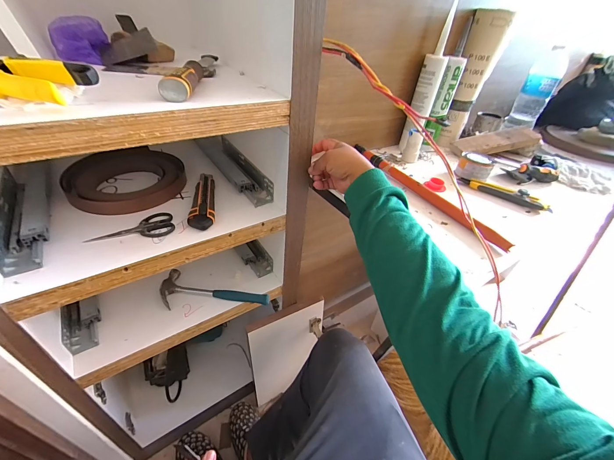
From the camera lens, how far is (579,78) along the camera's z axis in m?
1.028

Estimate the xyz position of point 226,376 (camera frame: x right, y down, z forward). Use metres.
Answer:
(-0.269, 0.486, 0.935)

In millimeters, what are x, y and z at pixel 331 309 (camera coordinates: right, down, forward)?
(104, 333, 1182)

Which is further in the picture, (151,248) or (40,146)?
(151,248)

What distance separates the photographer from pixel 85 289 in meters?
0.411

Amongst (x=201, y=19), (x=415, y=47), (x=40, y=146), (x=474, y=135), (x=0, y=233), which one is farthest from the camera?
(x=474, y=135)

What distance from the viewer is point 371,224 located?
38.8 centimetres

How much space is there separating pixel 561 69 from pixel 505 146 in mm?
297

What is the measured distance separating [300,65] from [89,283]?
439 millimetres

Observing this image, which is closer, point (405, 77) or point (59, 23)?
point (59, 23)

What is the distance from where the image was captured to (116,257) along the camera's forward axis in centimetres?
43.8

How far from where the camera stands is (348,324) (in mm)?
1156

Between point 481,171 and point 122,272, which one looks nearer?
point 122,272

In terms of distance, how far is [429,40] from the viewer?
2.048 ft

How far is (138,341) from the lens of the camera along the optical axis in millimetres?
553

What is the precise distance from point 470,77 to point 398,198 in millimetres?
515

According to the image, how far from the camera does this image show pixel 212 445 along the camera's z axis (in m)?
0.790

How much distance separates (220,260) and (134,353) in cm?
27.6

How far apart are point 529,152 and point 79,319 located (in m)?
1.151

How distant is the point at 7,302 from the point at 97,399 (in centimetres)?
32.5

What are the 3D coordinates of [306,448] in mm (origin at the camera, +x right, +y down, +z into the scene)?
(0, 378, 486)

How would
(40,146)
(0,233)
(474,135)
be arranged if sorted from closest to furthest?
(40,146)
(0,233)
(474,135)

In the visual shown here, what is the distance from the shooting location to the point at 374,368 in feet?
1.949
